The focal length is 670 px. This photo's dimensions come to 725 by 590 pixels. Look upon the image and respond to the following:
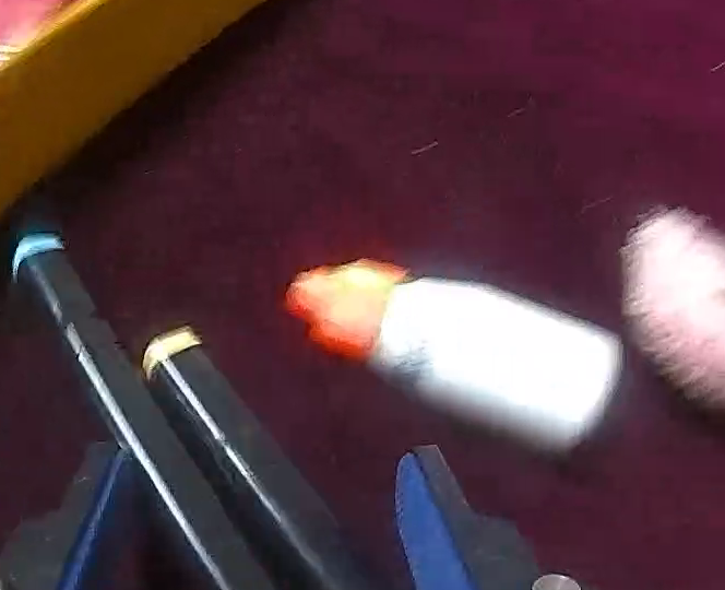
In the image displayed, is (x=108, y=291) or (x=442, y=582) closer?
(x=442, y=582)

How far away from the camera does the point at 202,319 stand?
0.517 ft

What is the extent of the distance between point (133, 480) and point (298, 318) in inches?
2.36

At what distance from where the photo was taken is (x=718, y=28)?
0.28m

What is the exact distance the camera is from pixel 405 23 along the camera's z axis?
0.24 metres

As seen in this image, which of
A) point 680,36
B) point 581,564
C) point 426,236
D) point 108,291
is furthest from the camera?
point 680,36

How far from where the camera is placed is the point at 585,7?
266mm

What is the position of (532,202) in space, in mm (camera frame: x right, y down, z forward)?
(51, -27, 194)

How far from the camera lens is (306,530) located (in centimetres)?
11.2

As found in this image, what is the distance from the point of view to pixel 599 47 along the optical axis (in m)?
0.25

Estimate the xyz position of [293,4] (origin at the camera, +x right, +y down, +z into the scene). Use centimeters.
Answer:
(-2.4, -10.9, 23.5)

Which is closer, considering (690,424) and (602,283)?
(690,424)

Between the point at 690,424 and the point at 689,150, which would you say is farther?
the point at 689,150

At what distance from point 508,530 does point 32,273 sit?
11.9 centimetres

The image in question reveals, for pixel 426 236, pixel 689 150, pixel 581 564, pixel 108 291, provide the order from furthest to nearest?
1. pixel 689 150
2. pixel 426 236
3. pixel 108 291
4. pixel 581 564

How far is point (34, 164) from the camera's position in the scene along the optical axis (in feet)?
0.54

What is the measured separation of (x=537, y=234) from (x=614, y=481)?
0.07 meters

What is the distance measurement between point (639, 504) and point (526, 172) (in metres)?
0.10

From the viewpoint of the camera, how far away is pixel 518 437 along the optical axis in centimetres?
15.1

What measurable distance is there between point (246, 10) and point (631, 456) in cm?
19.1

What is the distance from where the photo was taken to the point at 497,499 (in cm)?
14.3

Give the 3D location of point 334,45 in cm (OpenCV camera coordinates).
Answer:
(-0.8, -8.7, 22.3)

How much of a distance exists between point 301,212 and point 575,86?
0.398ft
